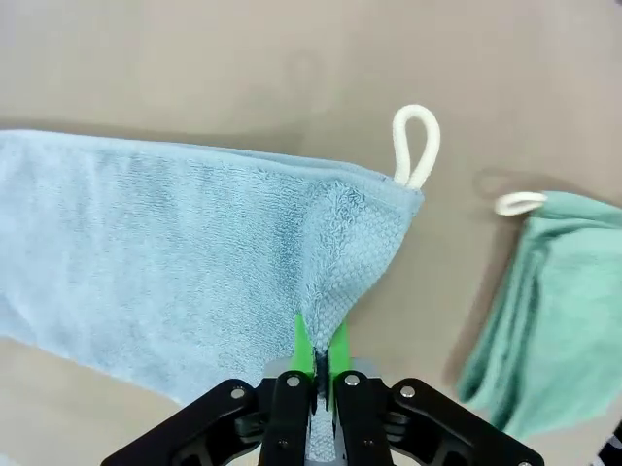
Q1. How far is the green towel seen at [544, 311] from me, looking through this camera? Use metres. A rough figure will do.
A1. 0.20 metres from the camera.

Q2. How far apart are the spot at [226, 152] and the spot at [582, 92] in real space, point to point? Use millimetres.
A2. 243 millimetres

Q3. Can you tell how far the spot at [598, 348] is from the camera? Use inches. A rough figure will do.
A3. Roughly 8 inches.

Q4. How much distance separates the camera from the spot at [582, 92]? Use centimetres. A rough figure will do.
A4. Close to 18 centimetres.

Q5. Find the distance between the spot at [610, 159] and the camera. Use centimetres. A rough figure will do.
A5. The camera is 20 centimetres from the spot at [610, 159].

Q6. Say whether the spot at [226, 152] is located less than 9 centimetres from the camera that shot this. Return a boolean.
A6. false

